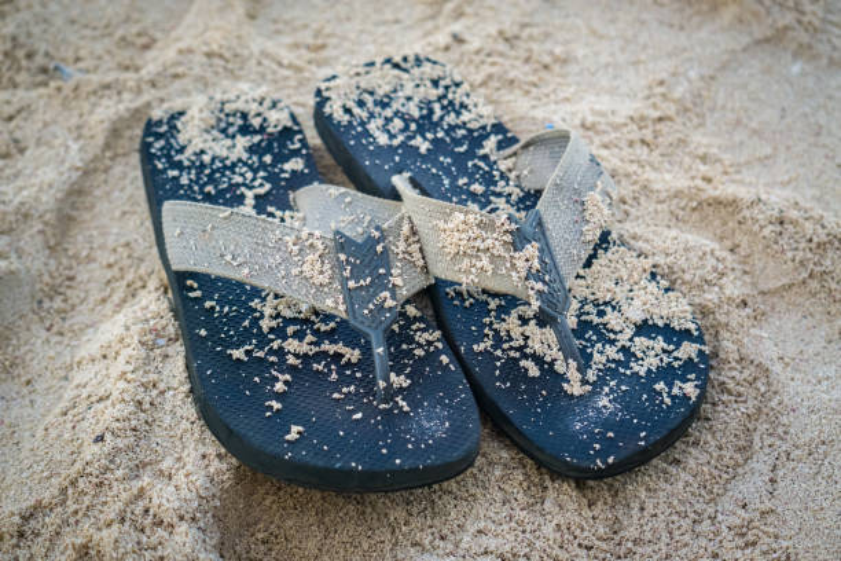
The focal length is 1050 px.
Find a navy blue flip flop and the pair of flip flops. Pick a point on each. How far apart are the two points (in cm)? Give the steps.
Navy blue flip flop: pixel (509, 358), depth ~ 44.0 cm
Pair of flip flops: pixel (363, 267), depth ~ 43.6 cm
Offset in the image plane ~ 7.2 cm
Depth offset = 44.0 - 43.6 = 0.4 cm
Straight-line distance = sqrt(offset in the image plane**2 + depth offset**2) = sqrt(7.2**2 + 0.4**2) = 7.2 cm
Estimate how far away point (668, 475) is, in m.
0.43
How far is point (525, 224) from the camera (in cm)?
44.9
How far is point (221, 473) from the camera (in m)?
0.41
